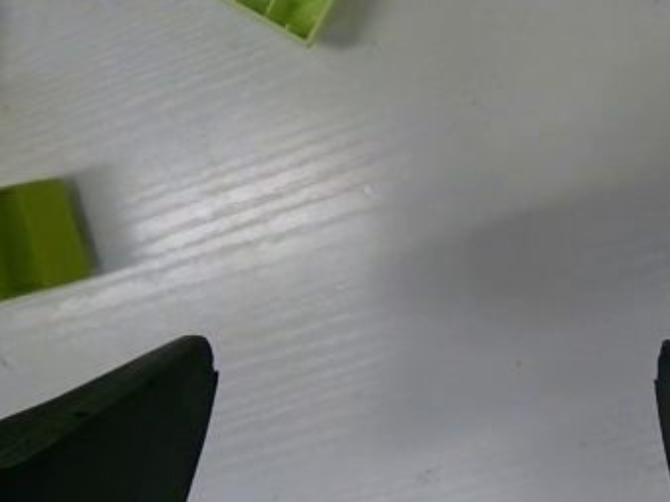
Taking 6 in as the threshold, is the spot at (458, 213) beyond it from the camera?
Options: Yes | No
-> Yes
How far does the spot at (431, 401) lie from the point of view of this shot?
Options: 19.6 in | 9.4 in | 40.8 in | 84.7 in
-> 9.4 in
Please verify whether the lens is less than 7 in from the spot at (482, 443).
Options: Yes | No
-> No
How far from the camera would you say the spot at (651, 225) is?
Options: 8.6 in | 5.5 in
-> 8.6 in
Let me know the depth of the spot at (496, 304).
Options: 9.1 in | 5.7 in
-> 9.1 in
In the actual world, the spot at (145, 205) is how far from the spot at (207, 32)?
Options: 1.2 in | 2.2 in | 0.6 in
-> 2.2 in
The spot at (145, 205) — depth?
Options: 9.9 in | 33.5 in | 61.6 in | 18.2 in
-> 9.9 in
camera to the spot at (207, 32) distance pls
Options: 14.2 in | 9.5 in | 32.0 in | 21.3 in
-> 9.5 in
